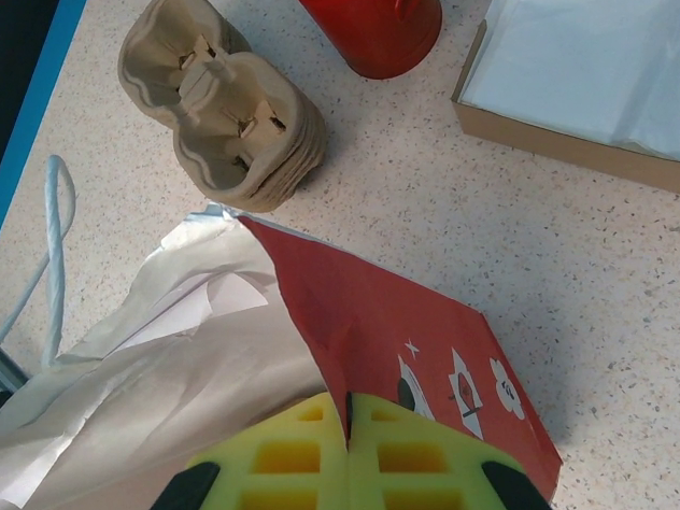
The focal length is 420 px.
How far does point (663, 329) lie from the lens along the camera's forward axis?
26.3 centimetres

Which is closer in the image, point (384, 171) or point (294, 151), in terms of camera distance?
point (294, 151)

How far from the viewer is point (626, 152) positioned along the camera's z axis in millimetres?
241

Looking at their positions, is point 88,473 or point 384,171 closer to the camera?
point 88,473

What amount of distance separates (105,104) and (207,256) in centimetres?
53.9

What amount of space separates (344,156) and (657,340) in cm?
26.7

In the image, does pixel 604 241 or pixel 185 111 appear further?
pixel 185 111

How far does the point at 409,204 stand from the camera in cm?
34.2

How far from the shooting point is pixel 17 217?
1.882 ft

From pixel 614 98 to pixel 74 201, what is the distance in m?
0.556

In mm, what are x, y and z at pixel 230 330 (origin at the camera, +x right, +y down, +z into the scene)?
(-25, 18, 97)

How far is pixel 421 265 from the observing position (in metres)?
0.333

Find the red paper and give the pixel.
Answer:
(411, 330)

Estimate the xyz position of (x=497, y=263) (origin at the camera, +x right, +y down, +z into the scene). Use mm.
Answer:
(116, 6, 309)

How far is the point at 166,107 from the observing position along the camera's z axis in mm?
353

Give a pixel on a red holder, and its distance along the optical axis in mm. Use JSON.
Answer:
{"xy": [373, 24], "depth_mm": 296}

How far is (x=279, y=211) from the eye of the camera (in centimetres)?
39.4

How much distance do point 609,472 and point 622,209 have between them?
172 millimetres

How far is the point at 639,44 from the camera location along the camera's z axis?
247 mm
